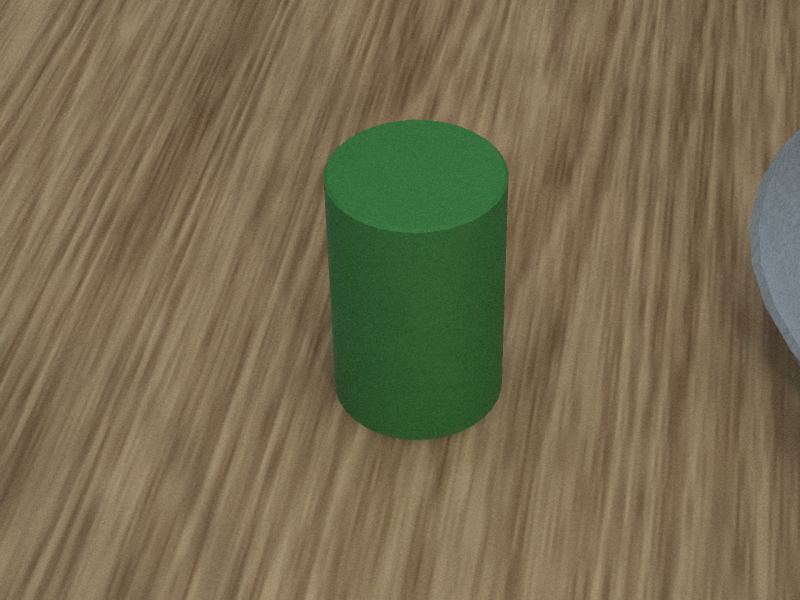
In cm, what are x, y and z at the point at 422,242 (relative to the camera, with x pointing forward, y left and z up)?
(51.0, -0.7, 1.7)

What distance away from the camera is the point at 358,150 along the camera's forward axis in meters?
0.54

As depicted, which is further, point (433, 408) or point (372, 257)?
point (433, 408)

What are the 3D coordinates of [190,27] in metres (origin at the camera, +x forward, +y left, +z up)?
(0.751, 0.090, 0.117)

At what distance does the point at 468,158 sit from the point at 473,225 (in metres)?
0.03

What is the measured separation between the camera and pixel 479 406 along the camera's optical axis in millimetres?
565

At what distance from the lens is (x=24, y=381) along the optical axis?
1.931 feet

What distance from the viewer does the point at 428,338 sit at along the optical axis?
53.5cm

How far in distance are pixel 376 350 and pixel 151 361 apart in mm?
93

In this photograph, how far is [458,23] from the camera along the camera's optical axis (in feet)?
2.46

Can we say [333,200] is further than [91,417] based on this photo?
No

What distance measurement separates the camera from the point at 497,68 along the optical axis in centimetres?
72.4

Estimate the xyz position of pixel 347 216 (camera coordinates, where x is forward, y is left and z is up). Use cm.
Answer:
(51.4, 1.5, 2.4)

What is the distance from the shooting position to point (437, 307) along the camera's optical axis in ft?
1.73

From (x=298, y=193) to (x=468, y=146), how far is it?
0.459ft

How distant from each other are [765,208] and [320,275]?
158 millimetres

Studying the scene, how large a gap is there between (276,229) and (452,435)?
12.4 cm

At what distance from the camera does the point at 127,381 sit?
0.59 meters

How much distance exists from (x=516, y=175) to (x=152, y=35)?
181 millimetres

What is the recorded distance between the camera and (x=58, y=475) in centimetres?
55.6

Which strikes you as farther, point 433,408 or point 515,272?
point 515,272

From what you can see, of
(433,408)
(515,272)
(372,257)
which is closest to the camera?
(372,257)

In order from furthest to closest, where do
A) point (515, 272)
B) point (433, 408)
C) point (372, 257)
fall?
1. point (515, 272)
2. point (433, 408)
3. point (372, 257)
